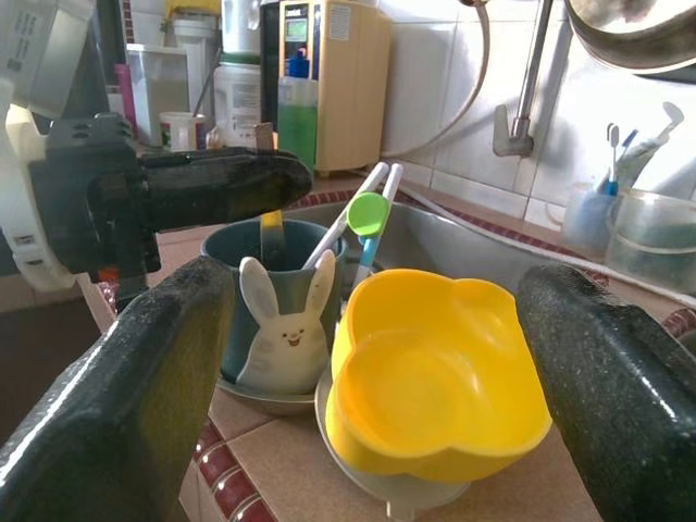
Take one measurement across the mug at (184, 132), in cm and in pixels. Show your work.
Physical span ~ 7.2 cm
Endpoints: (161, 132), (204, 132)
Apparent span = 204 - 161 = 43 px
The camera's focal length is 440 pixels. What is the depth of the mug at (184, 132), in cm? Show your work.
Depth = focal length * physical span / apparent span = 440 * 7.2 / 43 = 73.7 cm
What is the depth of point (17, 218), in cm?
14.4
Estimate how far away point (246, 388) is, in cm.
25.7
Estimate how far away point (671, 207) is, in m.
0.42
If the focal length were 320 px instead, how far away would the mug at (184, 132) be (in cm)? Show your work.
Depth = focal length * physical span / apparent span = 320 * 7.2 / 43 = 53.6 cm
